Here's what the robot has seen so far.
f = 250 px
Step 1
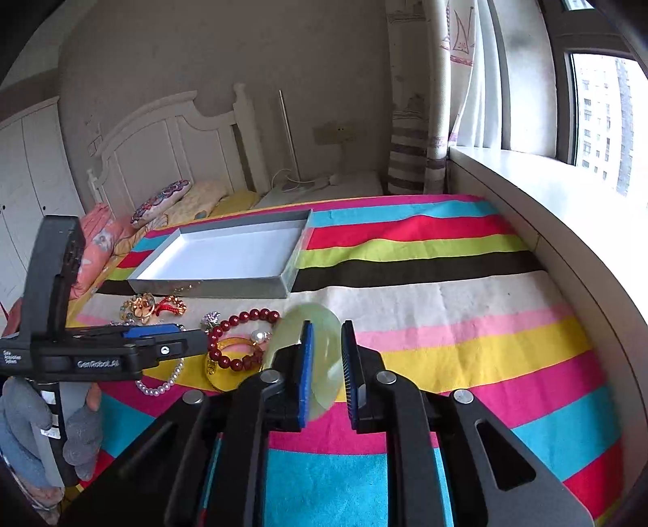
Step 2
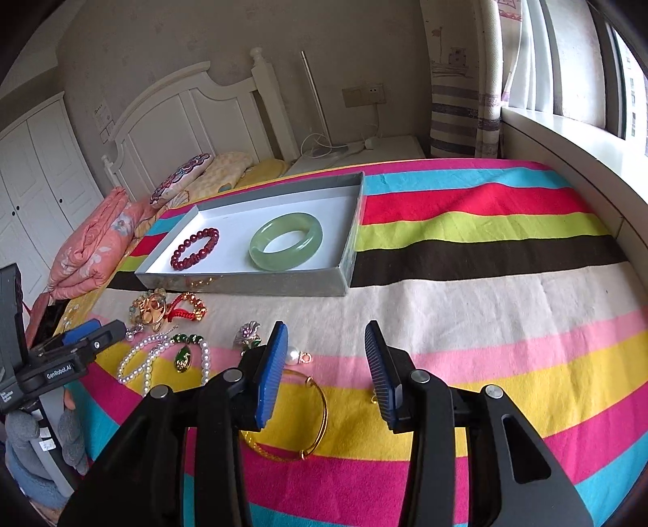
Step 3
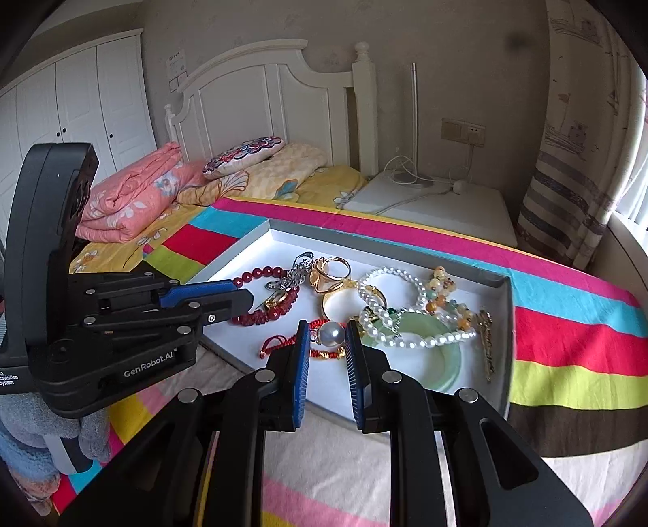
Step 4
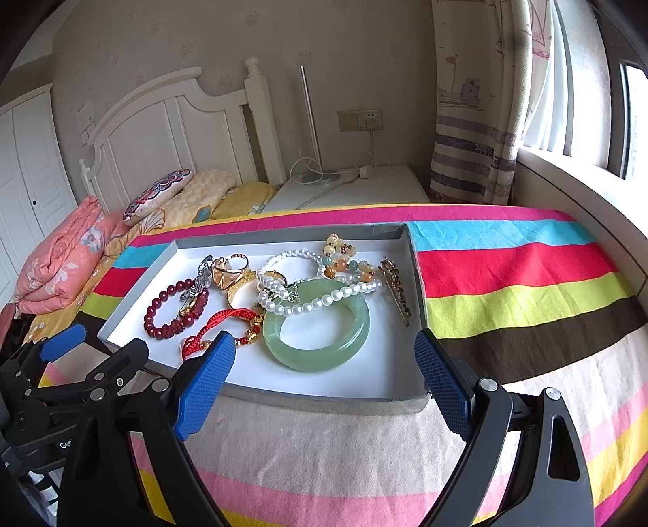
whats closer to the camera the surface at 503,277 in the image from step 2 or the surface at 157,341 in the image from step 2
The surface at 503,277 in the image from step 2

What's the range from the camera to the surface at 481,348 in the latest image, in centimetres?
14.4 cm

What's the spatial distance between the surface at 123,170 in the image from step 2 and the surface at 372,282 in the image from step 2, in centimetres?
197.7 cm

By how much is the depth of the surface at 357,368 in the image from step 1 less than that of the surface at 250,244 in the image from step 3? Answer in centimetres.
20.7 cm

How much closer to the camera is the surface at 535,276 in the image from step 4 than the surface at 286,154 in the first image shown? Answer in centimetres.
91.5 cm

